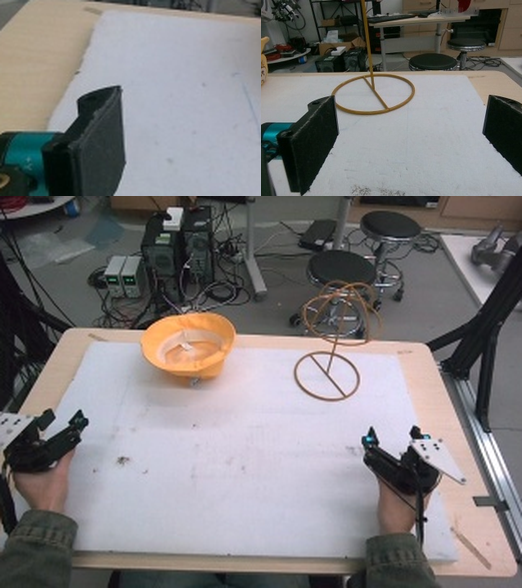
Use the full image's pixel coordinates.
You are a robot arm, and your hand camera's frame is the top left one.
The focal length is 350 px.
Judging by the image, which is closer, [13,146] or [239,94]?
[13,146]

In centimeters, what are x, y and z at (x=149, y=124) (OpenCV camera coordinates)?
(1.3, 1.7, 23.1)

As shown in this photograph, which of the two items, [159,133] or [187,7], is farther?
[187,7]

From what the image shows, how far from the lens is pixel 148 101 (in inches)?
9.93

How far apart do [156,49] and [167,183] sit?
0.511ft

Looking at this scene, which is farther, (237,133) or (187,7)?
(187,7)

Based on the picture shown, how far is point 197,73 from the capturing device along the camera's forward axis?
28.6 cm

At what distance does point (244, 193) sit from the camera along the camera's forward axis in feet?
0.606

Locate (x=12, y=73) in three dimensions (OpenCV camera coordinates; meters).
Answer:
(-0.095, -0.020, 0.309)

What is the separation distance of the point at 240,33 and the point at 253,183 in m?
0.211

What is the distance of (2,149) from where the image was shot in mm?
84

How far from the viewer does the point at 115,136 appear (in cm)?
9.7

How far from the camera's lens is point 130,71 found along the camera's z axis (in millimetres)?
282

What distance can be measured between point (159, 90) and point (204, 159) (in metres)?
0.076

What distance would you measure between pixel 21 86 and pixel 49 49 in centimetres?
6.6

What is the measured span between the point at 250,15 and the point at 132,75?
6.780 ft

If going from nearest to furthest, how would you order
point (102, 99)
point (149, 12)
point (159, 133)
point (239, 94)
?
1. point (102, 99)
2. point (159, 133)
3. point (239, 94)
4. point (149, 12)

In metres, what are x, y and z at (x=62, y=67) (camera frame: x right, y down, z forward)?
(-0.057, -0.027, 0.320)

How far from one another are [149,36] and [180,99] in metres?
0.103

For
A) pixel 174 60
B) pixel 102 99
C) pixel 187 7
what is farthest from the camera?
pixel 187 7

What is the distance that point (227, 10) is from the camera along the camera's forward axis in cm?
218.0

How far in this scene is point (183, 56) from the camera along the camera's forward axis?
309mm

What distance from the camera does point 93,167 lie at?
0.080 metres
